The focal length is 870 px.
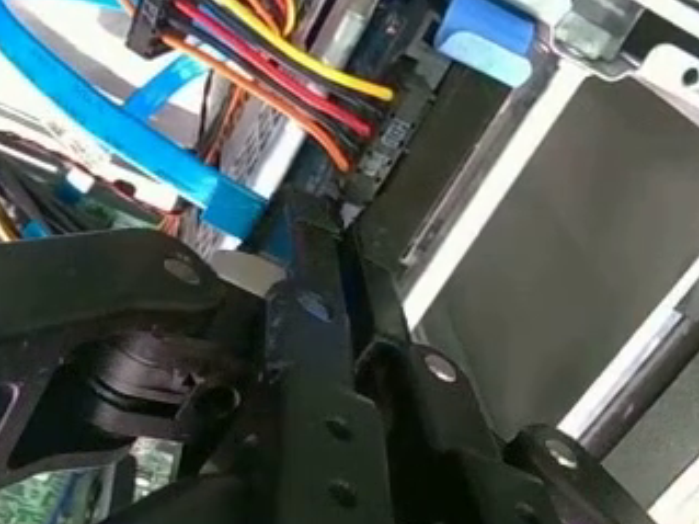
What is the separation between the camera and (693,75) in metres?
0.162

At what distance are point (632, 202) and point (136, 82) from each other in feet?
0.577

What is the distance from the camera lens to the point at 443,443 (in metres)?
0.108

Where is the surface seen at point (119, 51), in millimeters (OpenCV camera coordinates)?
(-81, -74, 304)

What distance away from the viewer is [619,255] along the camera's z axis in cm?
21.9

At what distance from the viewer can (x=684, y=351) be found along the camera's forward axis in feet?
0.574

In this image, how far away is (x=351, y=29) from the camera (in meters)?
0.161

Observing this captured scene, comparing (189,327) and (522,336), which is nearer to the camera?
(189,327)

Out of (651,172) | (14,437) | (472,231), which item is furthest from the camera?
(651,172)

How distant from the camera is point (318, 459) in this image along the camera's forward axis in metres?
0.083

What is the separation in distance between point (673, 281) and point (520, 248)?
0.326 ft

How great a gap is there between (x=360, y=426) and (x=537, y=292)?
0.171m

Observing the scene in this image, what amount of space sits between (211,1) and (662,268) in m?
0.110

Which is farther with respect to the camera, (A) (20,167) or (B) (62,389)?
(A) (20,167)

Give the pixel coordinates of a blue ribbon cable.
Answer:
[69,95]

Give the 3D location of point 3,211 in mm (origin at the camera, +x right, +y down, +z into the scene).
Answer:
(-106, -15, 257)

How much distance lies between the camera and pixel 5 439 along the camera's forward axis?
0.296 ft

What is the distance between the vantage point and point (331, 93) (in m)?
0.158
